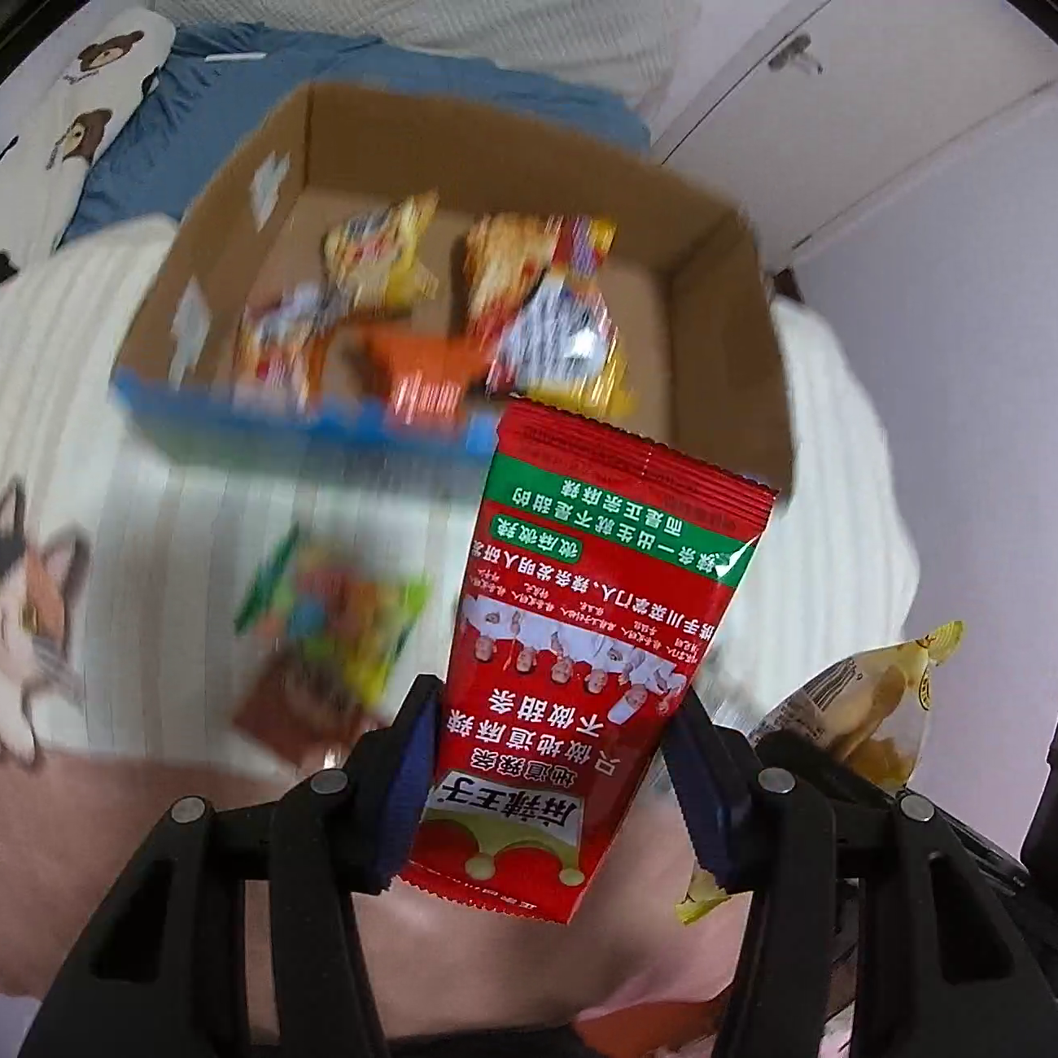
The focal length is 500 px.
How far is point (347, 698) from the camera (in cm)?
24.8
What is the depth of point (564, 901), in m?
0.11
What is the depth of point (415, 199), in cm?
29.3
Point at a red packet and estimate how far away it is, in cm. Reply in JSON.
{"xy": [594, 643], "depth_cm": 9.7}
